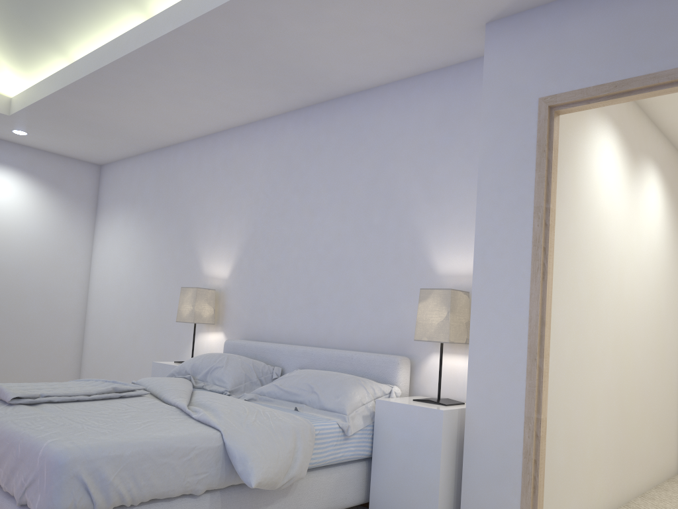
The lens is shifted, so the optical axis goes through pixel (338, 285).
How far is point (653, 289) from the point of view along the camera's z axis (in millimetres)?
4035

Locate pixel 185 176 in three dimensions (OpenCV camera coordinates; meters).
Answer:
(-1.35, -0.96, 5.14)

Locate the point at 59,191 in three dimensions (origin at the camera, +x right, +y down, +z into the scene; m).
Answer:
(-2.83, -0.95, 5.94)

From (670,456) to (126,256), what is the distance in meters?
4.98

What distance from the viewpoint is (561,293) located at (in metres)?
2.82

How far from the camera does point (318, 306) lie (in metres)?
3.91

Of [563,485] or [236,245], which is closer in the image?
[563,485]

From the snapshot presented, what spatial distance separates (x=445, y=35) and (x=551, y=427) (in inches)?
80.2

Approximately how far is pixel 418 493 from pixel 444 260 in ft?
4.12

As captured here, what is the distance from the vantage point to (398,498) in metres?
2.84

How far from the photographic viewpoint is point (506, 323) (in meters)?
2.68

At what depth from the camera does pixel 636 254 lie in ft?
12.3

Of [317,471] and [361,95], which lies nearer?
[317,471]

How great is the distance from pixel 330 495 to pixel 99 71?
3.01 metres

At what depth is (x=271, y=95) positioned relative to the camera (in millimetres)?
4006

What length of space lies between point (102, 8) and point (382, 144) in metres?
1.95

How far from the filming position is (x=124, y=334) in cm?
557

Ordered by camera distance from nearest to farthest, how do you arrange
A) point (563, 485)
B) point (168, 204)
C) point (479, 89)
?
1. point (563, 485)
2. point (479, 89)
3. point (168, 204)

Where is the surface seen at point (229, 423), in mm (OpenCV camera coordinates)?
(-450, 563, 2408)

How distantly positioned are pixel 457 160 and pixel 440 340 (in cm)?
106

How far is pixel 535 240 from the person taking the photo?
8.61 feet

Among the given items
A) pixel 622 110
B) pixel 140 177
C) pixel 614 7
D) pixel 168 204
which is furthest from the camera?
pixel 140 177

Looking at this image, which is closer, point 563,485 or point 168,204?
point 563,485
